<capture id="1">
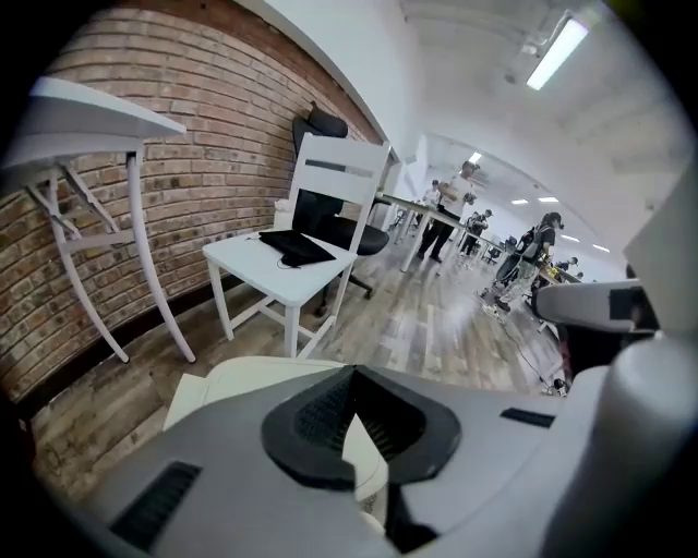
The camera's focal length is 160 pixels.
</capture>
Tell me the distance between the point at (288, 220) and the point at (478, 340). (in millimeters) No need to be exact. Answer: 1514 millimetres
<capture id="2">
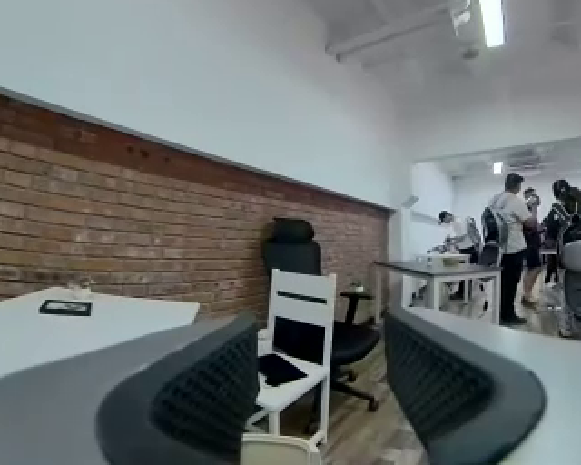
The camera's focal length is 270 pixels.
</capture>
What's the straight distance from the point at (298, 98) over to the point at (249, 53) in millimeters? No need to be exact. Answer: 517 millimetres
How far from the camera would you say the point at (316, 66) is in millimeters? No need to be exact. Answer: 2006 millimetres
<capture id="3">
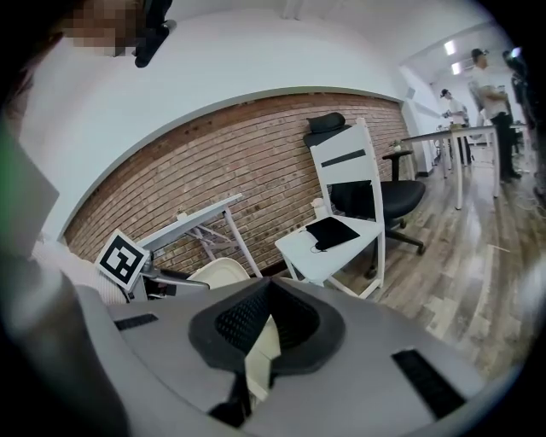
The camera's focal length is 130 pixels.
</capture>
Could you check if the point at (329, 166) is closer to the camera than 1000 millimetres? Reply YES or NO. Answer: YES
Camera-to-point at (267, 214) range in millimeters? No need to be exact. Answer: 1006 millimetres
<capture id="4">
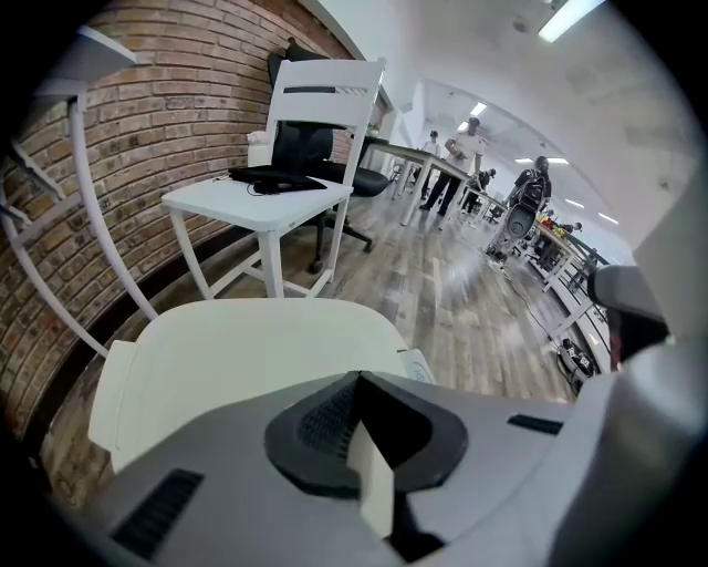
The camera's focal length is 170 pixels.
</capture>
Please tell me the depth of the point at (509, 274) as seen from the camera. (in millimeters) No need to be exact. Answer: 1525 millimetres
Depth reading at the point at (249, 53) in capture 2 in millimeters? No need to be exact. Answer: 1463 millimetres
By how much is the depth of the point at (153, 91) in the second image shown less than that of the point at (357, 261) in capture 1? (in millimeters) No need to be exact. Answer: 644 millimetres
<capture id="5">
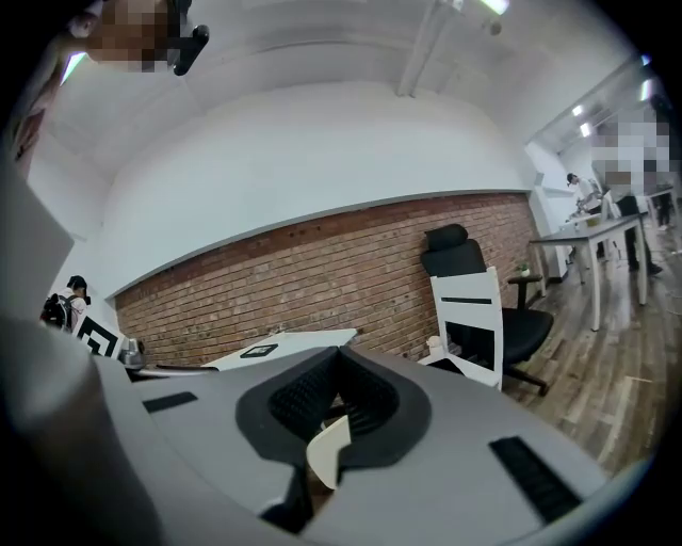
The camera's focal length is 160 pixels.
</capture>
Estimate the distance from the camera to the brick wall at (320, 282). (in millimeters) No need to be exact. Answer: 1046 millimetres
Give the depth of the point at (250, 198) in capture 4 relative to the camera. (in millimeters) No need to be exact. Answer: 259 millimetres
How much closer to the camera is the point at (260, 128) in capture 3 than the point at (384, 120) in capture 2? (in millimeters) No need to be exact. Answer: 2238 millimetres
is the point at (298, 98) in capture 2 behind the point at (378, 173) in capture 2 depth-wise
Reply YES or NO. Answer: NO
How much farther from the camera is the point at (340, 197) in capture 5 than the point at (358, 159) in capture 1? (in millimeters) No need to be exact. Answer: 470 millimetres
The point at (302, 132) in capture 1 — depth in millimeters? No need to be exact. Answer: 681 millimetres
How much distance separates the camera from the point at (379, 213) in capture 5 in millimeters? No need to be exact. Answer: 1140 millimetres
